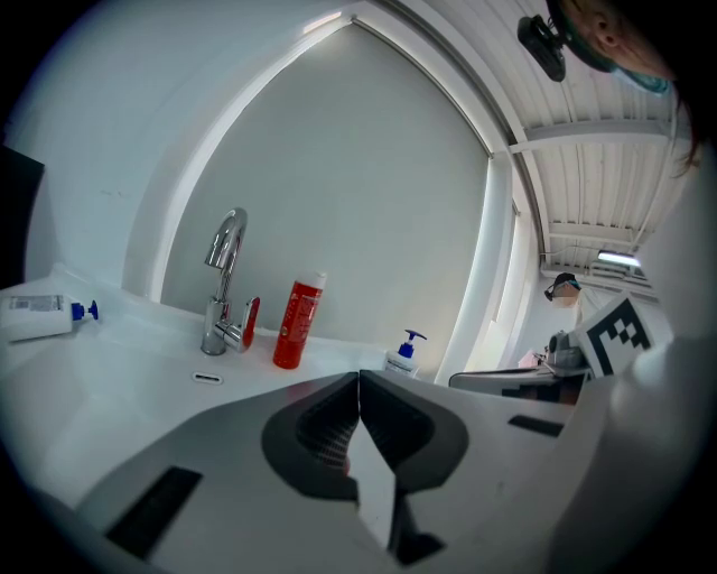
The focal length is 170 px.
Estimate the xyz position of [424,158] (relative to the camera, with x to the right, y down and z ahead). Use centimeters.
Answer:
(33.2, -65.6, 69.6)

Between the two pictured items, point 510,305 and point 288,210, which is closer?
point 288,210

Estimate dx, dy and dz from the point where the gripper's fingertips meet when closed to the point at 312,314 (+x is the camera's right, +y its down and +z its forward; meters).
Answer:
(-0.099, -0.002, 0.217)

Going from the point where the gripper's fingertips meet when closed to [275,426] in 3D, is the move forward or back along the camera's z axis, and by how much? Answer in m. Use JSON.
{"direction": "back", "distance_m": 0.064}

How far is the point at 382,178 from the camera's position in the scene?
1.984 ft

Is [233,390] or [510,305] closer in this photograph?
[233,390]

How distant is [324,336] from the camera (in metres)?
0.60

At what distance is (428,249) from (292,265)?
0.65 meters

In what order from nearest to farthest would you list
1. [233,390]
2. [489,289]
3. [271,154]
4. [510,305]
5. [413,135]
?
[233,390] < [271,154] < [413,135] < [489,289] < [510,305]

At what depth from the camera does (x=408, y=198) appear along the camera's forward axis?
26.98 inches

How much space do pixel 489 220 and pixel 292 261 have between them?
4.593 ft

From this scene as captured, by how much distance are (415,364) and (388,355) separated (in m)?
0.06

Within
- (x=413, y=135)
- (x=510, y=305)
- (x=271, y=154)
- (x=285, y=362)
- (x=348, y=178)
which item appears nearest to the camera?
(x=285, y=362)

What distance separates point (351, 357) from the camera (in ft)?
1.57

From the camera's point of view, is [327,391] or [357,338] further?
[357,338]

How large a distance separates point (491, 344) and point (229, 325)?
231.8 cm

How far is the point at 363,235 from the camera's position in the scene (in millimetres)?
609

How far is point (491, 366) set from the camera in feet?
5.13

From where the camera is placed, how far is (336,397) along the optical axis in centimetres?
7.7

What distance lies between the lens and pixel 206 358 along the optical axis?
0.782ft

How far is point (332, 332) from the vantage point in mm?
613

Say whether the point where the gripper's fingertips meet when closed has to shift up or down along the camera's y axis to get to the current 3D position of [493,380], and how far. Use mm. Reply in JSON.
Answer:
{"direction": "down", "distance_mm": 22}

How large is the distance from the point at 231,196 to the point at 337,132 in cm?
43.1

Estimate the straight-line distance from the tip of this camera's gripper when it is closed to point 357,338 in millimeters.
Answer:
586

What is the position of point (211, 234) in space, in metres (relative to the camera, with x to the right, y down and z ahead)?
(-0.407, -0.149, 0.370)

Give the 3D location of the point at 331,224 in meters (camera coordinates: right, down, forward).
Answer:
(-0.090, -0.214, 0.541)

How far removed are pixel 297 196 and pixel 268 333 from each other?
0.41 metres
